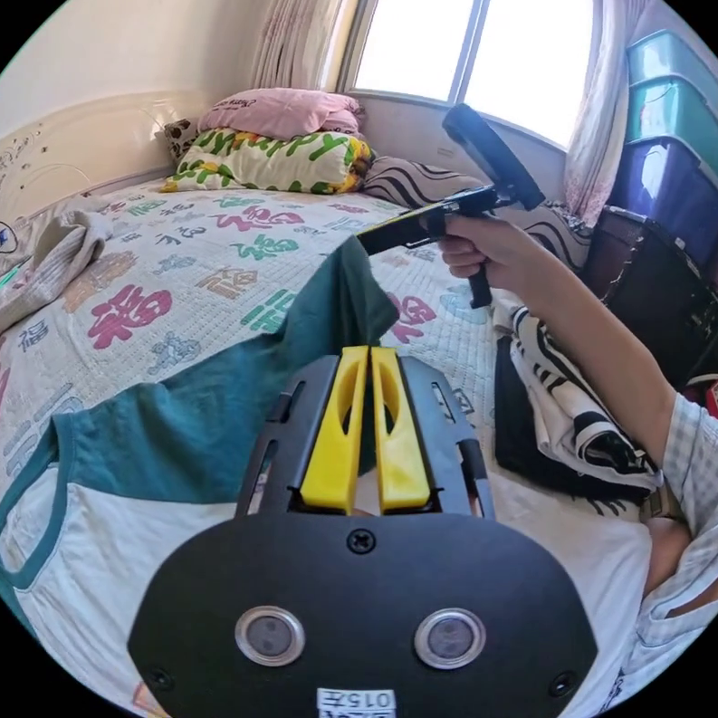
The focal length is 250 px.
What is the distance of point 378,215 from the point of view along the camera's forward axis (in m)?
0.768

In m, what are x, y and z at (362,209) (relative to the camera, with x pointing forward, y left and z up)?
(0.803, -0.009, 0.525)

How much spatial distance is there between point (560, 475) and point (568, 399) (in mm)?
81

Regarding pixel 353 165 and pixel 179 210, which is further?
pixel 353 165

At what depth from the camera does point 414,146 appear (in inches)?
43.56

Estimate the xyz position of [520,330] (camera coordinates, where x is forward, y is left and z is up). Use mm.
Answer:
(281, -203, 34)

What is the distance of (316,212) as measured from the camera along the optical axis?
2.247 feet

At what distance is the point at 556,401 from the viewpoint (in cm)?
20.7

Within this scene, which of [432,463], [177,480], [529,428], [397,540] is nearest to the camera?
[397,540]

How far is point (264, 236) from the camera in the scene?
1.585 ft

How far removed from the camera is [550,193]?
36.66 inches

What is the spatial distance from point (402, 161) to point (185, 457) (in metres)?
1.363

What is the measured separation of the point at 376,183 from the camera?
1.040m

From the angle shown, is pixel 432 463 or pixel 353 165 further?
pixel 353 165

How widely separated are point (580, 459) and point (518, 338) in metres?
0.178

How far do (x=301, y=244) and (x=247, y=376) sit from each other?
336 millimetres

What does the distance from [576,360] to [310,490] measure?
0.937 feet

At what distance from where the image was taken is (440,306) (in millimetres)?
403

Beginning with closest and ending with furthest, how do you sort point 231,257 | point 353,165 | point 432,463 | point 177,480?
point 432,463 → point 177,480 → point 231,257 → point 353,165

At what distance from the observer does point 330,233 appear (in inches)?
21.62

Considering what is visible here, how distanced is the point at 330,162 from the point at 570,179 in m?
1.206

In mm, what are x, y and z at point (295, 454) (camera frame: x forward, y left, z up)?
(73, 19, -29)

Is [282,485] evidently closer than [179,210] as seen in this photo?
Yes
